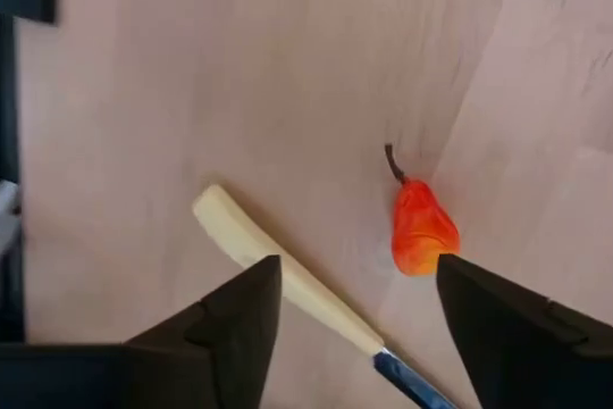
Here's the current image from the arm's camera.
in-plane offset from the tool axis to the brown stem ... 2.0 centimeters to the right, 1.6 centimeters up.
the small orange-red stemmed toy fruit lateral offset from the jaws ... 2.8 centimeters to the right.
the brown stem ahead of fingertips along the gripper's axis ... 5.2 centimeters.
